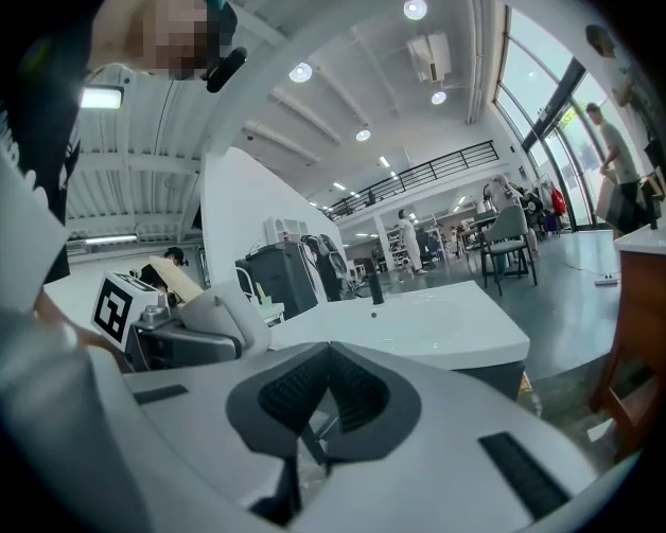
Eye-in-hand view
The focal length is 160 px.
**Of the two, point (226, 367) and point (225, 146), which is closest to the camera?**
point (226, 367)

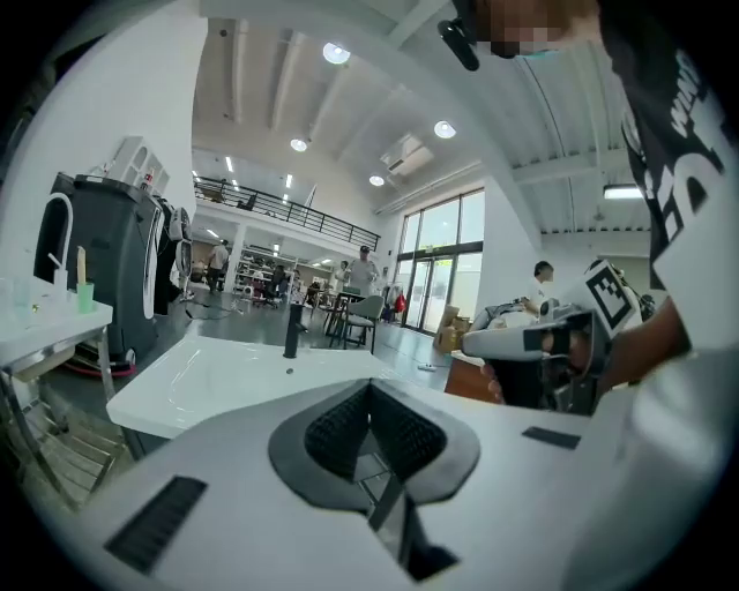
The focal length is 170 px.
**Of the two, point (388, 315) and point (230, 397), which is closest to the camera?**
point (230, 397)

